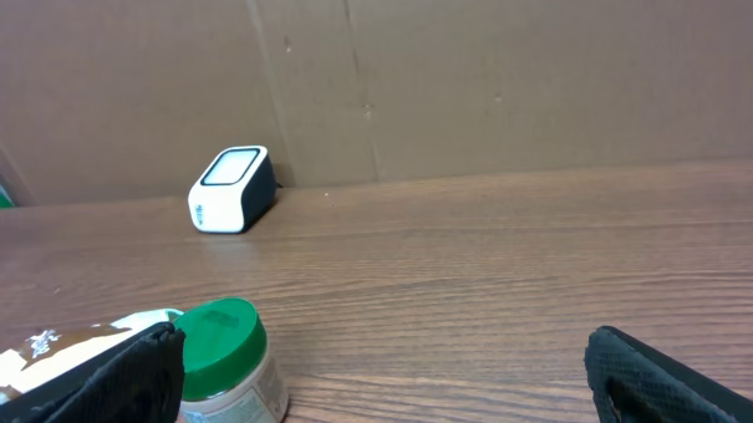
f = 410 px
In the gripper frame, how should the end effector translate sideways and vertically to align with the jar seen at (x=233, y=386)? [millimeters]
left: 99; down: 135
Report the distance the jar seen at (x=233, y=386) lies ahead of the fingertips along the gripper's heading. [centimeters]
10.2
